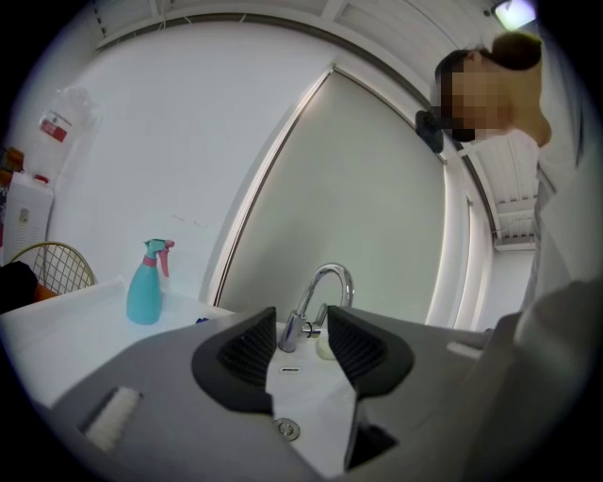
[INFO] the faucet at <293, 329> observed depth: 31.6 centimetres
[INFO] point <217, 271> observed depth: 46.2 centimetres
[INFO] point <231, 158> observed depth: 34.5 centimetres
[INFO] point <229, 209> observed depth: 34.2 centimetres
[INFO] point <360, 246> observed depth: 66.4 centimetres
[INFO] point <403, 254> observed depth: 76.9 centimetres
